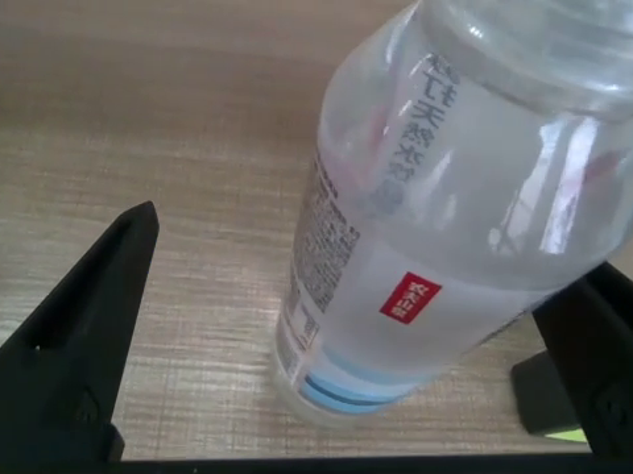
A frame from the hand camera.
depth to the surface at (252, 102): 30.1 cm
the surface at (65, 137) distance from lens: 25.6 cm
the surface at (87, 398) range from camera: 7.5 cm
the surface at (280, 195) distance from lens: 26.4 cm
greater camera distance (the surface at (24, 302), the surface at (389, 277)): The surface at (24, 302)
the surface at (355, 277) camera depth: 9.5 cm
